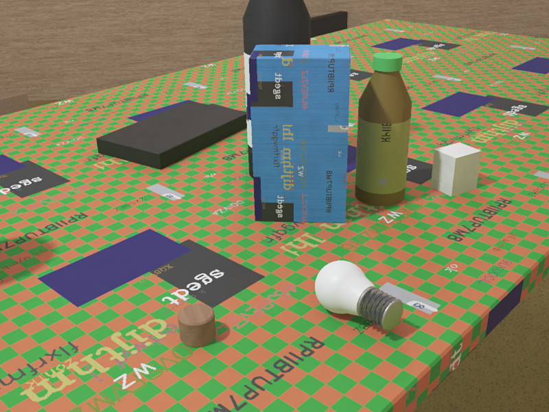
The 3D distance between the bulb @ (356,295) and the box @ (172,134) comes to 0.45 m.
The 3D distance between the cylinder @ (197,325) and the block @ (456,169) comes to 0.37 m.
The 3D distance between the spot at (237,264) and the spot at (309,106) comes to 0.17 m.
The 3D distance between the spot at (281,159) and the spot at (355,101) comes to 0.45 m.
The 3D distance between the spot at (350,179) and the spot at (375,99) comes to 0.14 m.
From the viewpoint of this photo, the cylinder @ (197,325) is 0.47 m away.
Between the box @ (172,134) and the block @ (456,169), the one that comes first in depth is the block.
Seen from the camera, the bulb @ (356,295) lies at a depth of 0.48 m.
